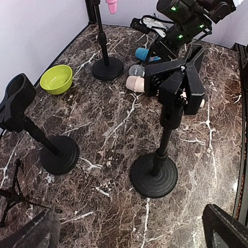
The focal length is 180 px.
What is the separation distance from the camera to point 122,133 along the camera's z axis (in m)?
0.464

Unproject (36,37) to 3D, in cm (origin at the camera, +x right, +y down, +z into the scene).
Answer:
(-32.3, -31.7, 54.5)

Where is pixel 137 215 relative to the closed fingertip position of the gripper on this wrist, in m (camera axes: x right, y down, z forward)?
(0.025, 0.148, 0.265)

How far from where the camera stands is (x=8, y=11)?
1.278 ft

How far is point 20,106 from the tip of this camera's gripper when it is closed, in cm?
25.6

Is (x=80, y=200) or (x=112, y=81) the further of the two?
(x=112, y=81)

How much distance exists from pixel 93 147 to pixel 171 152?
19.8 centimetres

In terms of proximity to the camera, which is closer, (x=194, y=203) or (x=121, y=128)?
(x=194, y=203)

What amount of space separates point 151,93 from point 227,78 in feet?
1.754

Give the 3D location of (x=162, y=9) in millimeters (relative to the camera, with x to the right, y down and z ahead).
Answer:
(79, -238, 312)

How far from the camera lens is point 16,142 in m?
0.476

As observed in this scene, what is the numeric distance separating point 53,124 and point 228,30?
801 mm

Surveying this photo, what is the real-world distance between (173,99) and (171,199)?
0.312 meters

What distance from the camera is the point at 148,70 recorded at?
13.4cm

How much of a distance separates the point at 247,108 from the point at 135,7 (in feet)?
2.094

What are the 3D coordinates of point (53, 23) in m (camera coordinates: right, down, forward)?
(-0.284, -0.401, 0.594)

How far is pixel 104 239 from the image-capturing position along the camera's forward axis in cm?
33.3

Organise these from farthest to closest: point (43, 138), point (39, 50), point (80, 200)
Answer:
1. point (39, 50)
2. point (80, 200)
3. point (43, 138)

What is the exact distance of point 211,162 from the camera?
0.401 m

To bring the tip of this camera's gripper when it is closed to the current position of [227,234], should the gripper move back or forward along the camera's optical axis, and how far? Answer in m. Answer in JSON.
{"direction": "back", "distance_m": 0.031}

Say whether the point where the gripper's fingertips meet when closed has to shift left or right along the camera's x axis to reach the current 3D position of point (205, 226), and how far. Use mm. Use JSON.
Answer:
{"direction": "right", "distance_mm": 44}

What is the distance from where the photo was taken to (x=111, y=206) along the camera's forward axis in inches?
14.63

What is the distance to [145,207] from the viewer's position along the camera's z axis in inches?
14.35

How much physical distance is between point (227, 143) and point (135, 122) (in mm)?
262

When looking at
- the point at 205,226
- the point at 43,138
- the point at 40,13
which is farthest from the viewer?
the point at 40,13

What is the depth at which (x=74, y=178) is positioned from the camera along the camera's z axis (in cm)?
41.1
